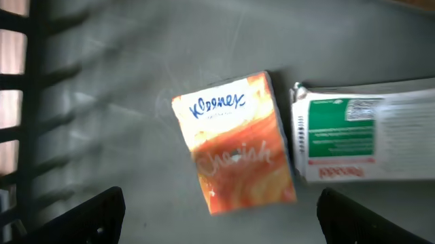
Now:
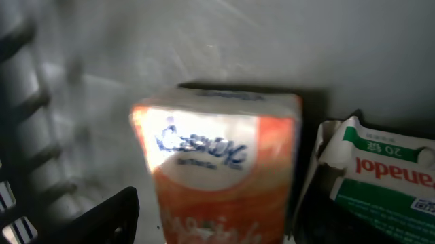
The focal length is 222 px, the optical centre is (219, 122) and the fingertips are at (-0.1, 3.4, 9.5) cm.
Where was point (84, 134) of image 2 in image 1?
[97, 147]
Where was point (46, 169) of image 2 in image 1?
[47, 176]
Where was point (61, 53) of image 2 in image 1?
[97, 86]
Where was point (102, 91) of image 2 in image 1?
[122, 116]
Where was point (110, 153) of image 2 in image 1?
[116, 163]
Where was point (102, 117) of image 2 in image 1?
[117, 135]
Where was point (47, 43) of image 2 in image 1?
[87, 79]
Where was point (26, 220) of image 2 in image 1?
[16, 223]
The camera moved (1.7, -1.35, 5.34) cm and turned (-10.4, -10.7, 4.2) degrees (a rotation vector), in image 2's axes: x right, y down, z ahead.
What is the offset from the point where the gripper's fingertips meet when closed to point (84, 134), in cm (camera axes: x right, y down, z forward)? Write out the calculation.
Same point in image 1: (97, 147)
Lens distortion: small
With the camera's turn undone = (97, 147) rotated by (10.4, 10.7, -4.2) degrees = (148, 113)
Parallax in x = 148 − 84 = 64 px
Pixels from centre = 148 − 219 = -71 px
Depth = (focal length × move right − pixels from centre × move ahead) / parallax = (222 × 1.7 − (-71) × 5.34) / 64 = (377.4 − (-379.14)) / 64 = 756.54 / 64 = 11.8 cm
Right of the camera = (x − centre x) × depth / focal length = (84 − 219) × 11.8 / 222 = -7.2 cm
Down from the camera = (y − centre y) × depth / focal length = (134 − 122) × 11.8 / 222 = 0.6 cm
Offset = (right, down, depth) − fingertips = (-7.2, 0.6, 11.8) − (-0.1, 3.4, 9.5) = (-7.1, -2.8, 2.3) cm
Would the fingertips close on that exact spot? no
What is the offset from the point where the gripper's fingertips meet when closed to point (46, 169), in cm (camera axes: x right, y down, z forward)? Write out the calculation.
Same point in image 1: (47, 176)
Lens distortion: small
With the camera's turn undone = (47, 176) rotated by (10.4, 10.7, -4.2) degrees = (112, 140)
Parallax in x = 112 − 46 = 66 px
Pixels from centre = 112 − 219 = -107 px
Depth = (focal length × move right − pixels from centre × move ahead) / parallax = (222 × 1.7 − (-107) × 5.34) / 66 = (377.4 − (-571.38)) / 66 = 948.78 / 66 = 14.4 cm
Right of the camera ≈ -11.4 cm
Down from the camera ≈ 3.1 cm
Offset = (right, down, depth) − fingertips = (-11.4, 3.1, 14.4) − (-0.1, 3.4, 9.5) = (-11.3, -0.3, 4.9) cm
Would the fingertips close on that exact spot? no
